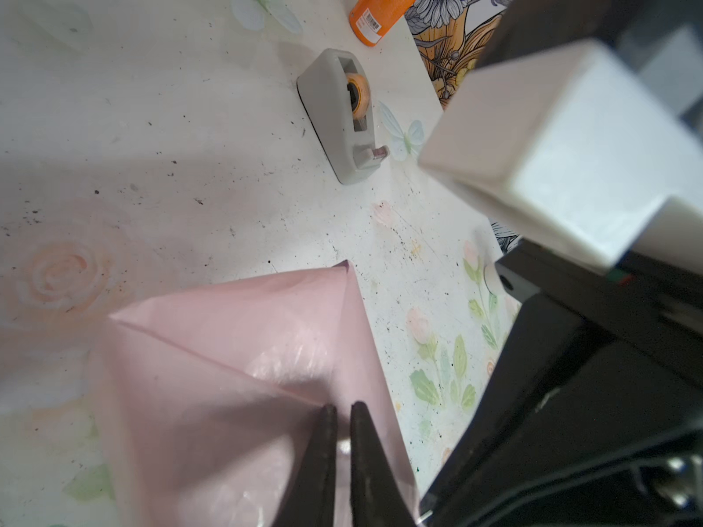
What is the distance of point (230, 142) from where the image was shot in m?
0.24

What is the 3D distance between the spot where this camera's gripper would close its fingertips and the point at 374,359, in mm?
28

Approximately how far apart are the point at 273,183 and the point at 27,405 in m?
0.20

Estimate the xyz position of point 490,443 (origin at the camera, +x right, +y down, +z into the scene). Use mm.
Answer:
(42, 51, 94)

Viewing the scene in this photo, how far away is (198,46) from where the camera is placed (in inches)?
9.63

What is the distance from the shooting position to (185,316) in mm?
80

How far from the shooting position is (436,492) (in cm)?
9.8

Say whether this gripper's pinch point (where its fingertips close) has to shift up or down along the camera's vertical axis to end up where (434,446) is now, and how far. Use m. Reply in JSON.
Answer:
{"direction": "down", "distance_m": 0.134}

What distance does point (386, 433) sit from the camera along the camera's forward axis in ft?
0.36

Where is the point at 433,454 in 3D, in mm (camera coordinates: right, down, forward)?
(85, 186, 319)

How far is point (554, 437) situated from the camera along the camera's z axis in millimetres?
81

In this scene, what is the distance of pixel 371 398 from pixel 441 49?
0.67 metres

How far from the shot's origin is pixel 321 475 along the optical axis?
0.07 meters

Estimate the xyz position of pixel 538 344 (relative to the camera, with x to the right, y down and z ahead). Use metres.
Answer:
(0.058, 0.023, 0.094)

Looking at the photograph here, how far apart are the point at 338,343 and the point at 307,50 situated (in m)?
0.35

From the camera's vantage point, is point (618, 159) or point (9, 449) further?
point (9, 449)

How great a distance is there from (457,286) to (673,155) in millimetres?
403

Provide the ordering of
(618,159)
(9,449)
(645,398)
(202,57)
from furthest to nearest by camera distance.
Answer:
(202,57) → (9,449) → (645,398) → (618,159)

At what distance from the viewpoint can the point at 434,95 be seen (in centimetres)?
53.2

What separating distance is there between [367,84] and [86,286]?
10.70 inches

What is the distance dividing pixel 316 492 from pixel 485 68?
0.09 m

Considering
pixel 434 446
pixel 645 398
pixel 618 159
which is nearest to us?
pixel 618 159

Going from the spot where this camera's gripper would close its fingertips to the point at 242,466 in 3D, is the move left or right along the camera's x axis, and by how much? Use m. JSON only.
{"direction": "left", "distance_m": 0.025}

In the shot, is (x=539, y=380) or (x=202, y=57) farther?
(x=202, y=57)

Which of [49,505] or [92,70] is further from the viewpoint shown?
[92,70]

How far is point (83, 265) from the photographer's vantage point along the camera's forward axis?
16.6 centimetres

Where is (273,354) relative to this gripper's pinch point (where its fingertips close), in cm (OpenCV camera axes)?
(-2.1, -2.2, -0.6)
